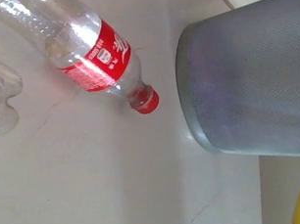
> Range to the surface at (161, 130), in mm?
509 millimeters
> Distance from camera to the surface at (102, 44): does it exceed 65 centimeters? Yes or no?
no
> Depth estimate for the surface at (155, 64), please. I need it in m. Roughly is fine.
0.52 meters
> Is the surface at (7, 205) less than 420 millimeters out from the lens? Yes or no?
yes
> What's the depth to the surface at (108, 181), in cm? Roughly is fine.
41 centimeters
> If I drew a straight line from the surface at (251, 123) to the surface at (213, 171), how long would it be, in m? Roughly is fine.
0.13 meters
